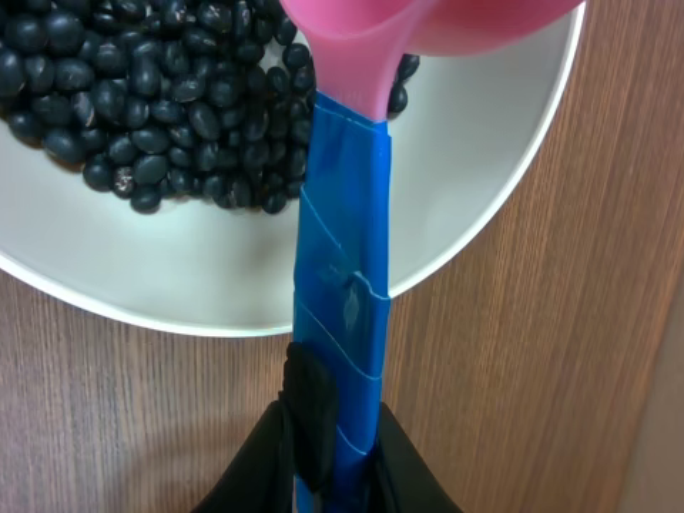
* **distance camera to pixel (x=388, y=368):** 267 millimeters
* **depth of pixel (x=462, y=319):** 278 millimeters
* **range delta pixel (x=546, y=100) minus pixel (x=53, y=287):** 38 millimeters
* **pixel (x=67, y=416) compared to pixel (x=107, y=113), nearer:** Pixel (x=107, y=113)
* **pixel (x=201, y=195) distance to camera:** 154 millimeters
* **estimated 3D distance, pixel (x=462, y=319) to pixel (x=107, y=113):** 219 millimeters
